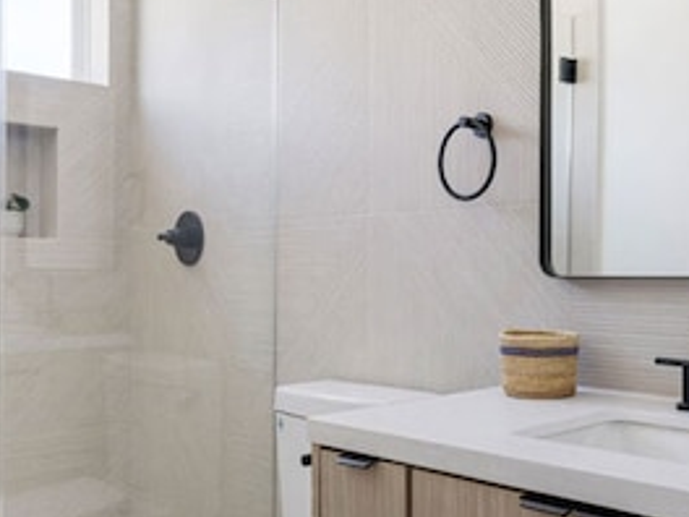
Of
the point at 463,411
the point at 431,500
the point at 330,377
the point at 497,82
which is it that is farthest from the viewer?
the point at 330,377

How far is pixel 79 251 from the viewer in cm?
241

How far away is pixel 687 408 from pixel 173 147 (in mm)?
1651

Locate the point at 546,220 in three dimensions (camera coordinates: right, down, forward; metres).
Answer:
(0.41, -0.08, 1.65)

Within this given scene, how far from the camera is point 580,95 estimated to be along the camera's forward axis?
1.61m

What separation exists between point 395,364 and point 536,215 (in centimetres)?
54

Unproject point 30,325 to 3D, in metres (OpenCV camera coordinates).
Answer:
(-0.82, 0.18, 2.39)

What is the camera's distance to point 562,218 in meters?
1.63

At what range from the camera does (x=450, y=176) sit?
1875 mm

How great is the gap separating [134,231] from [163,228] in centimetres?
8

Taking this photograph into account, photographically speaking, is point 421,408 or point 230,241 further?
point 230,241

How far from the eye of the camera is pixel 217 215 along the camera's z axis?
2438mm

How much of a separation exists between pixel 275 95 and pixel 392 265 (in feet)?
2.29

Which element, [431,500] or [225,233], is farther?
[225,233]

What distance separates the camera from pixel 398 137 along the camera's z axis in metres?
2.02

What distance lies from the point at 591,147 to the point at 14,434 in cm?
172

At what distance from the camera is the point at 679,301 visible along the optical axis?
4.71 feet

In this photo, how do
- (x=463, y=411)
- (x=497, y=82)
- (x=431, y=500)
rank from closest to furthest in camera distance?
(x=431, y=500) < (x=463, y=411) < (x=497, y=82)

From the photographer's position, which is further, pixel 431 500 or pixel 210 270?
pixel 210 270

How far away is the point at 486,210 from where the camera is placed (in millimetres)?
1793

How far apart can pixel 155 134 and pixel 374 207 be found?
2.47 ft

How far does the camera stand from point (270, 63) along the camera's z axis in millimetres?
2440

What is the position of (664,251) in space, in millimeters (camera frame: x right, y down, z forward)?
(586, -13, 1460)
